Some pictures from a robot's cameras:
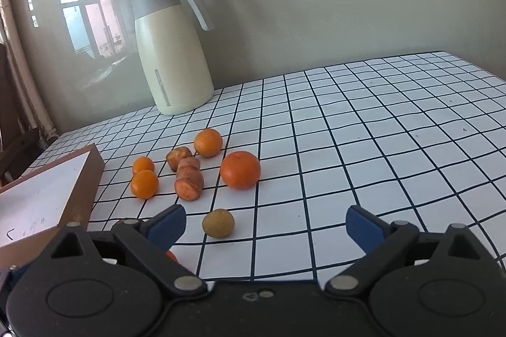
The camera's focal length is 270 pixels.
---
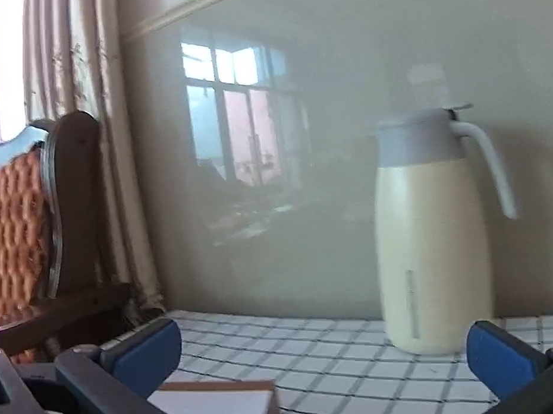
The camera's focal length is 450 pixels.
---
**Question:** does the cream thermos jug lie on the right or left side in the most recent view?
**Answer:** right

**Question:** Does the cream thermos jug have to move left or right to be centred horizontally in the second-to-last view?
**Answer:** right

